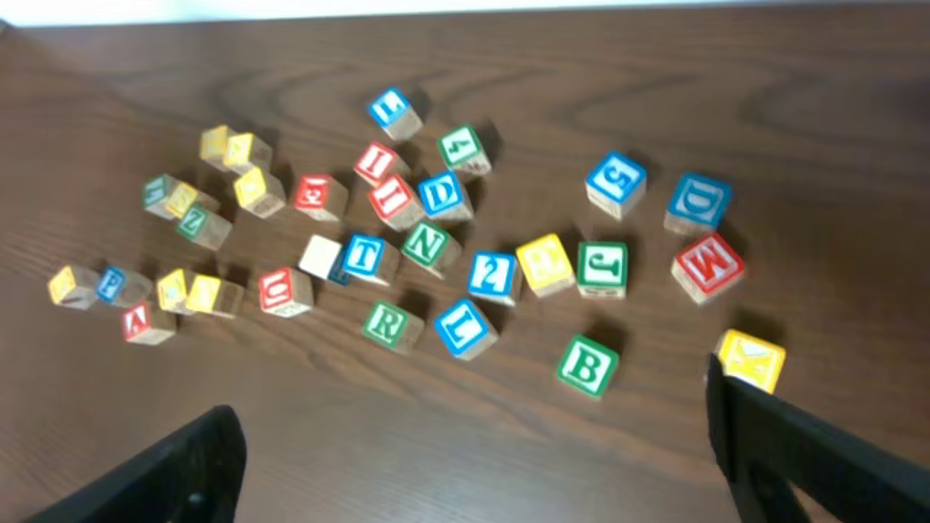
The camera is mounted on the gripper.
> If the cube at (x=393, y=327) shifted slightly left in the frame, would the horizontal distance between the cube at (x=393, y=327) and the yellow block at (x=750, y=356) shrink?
No
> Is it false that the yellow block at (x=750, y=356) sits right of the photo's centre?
No
